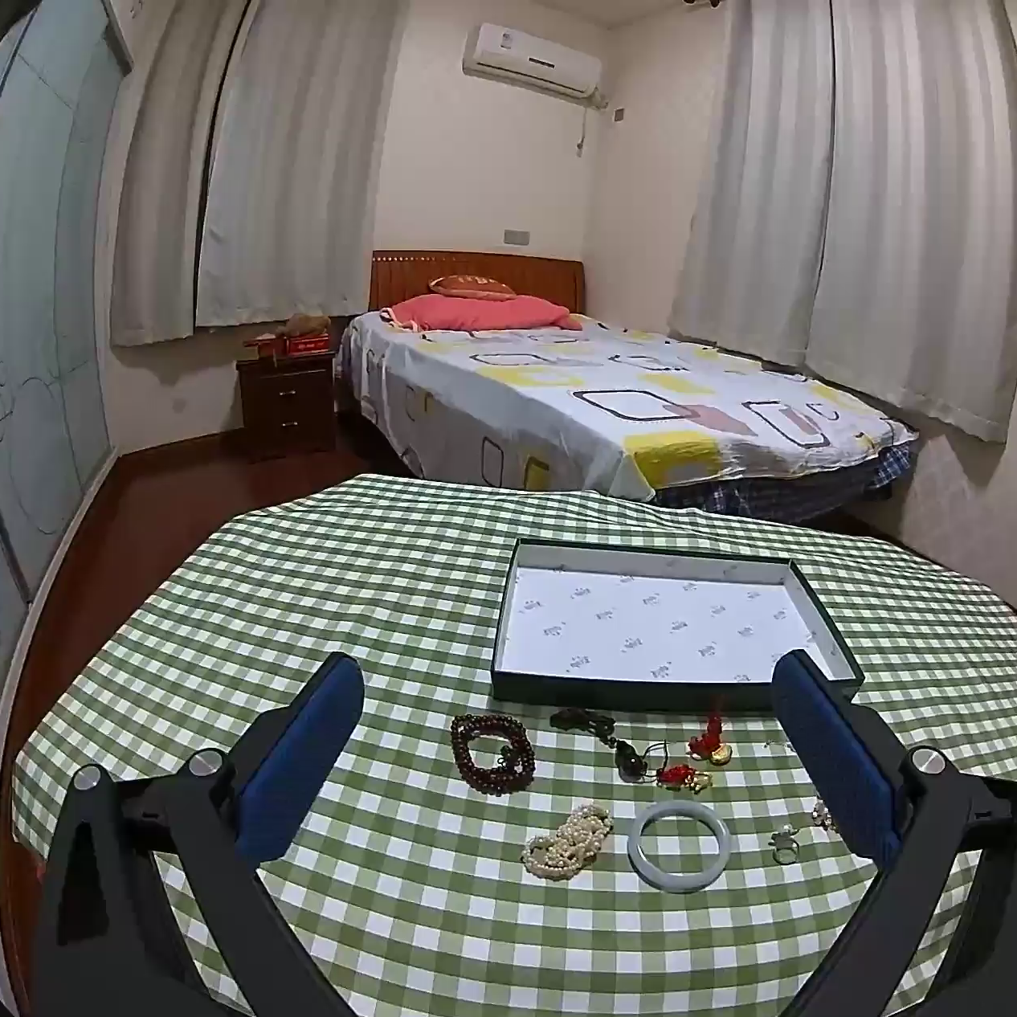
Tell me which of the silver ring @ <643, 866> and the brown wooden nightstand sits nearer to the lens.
The silver ring
